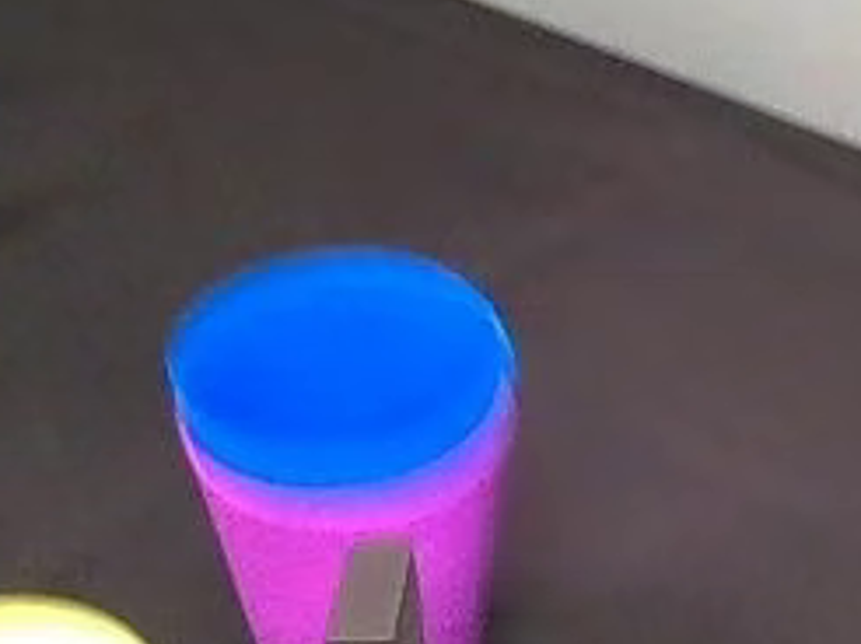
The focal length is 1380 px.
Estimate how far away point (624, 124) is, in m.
0.541
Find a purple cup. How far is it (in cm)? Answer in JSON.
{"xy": [337, 376], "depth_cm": 29.6}
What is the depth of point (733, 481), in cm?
37.5
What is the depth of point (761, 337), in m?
0.430
